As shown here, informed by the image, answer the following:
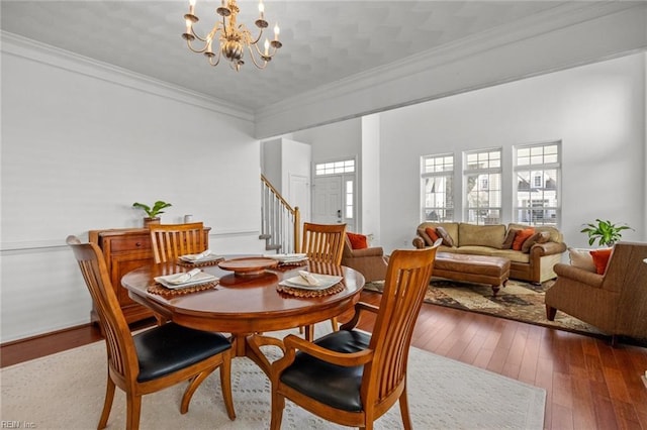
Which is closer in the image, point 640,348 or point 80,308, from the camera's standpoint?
point 640,348

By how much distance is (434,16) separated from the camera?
7.97 ft

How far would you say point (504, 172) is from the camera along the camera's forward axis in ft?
19.8

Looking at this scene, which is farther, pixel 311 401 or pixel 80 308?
pixel 80 308

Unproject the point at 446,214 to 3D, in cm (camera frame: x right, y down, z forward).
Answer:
(274, -1, 687)

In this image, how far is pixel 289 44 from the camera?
2.84 m

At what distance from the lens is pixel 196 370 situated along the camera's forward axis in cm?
151

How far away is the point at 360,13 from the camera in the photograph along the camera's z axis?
2.40m

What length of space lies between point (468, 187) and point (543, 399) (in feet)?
17.4

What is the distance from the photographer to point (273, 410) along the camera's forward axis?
1.37 metres

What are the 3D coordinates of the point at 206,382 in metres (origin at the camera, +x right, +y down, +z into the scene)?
(-0.78, 1.12, 2.06)

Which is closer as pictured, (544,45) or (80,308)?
(544,45)

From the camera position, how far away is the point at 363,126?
23.6 feet

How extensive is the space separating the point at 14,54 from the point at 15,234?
1.61m

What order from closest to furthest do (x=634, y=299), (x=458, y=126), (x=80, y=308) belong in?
(x=634, y=299) → (x=80, y=308) → (x=458, y=126)

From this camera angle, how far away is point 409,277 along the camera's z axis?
1182 millimetres

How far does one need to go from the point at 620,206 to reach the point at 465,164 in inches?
101

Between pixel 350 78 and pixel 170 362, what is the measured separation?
3271 mm

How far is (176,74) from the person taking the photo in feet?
11.3

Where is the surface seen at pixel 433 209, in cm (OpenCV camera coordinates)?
(251, -13, 704)

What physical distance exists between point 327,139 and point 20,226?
19.8ft

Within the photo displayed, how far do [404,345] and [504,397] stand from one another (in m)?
1.10

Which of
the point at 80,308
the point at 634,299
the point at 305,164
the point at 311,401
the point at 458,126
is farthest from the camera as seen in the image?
the point at 305,164
